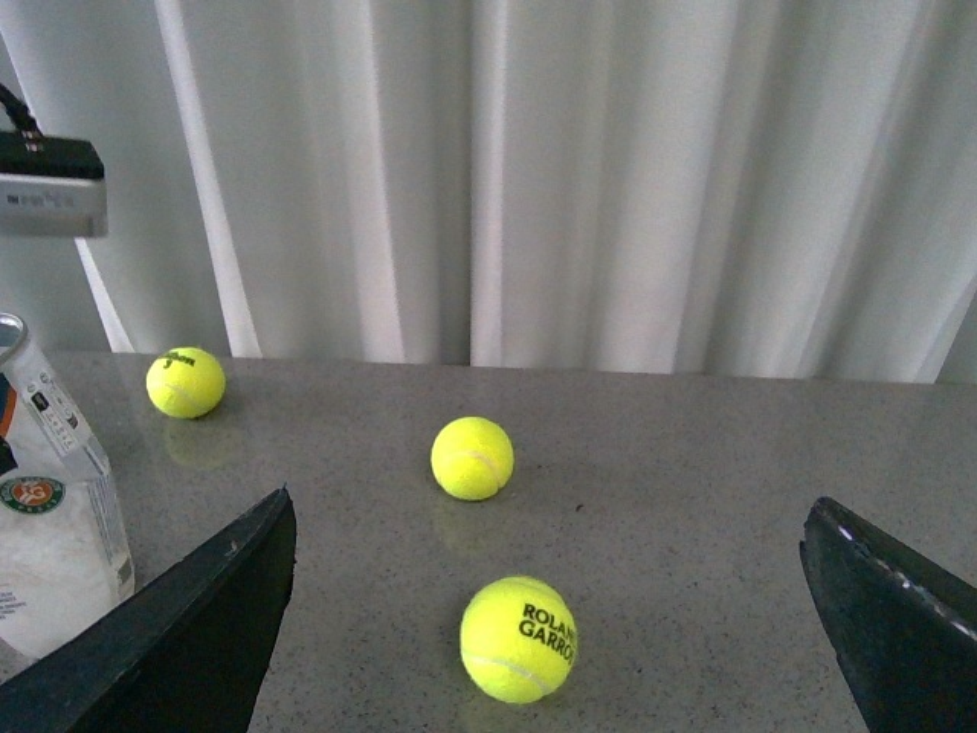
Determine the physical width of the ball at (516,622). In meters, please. Probably around 0.067 m.
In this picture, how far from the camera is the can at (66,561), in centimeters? Roughly 32.3 cm from the viewpoint.
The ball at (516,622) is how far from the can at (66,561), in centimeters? Looks like 24.6 cm.
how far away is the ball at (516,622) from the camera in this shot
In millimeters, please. Maybe 337 mm.
